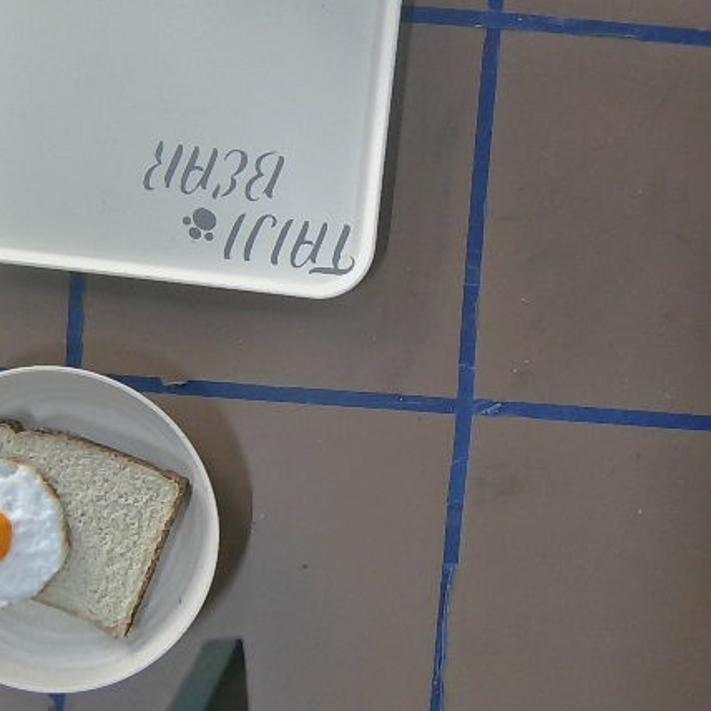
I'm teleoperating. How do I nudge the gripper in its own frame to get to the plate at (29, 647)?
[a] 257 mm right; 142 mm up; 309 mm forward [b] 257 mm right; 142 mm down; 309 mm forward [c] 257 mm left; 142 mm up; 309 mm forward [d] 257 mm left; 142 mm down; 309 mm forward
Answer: d
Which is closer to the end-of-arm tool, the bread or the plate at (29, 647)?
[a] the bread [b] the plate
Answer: a
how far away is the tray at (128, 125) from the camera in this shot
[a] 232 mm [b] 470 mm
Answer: b
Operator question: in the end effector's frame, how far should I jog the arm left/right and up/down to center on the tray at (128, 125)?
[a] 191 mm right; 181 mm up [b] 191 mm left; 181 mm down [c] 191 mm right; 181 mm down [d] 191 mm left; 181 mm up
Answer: d
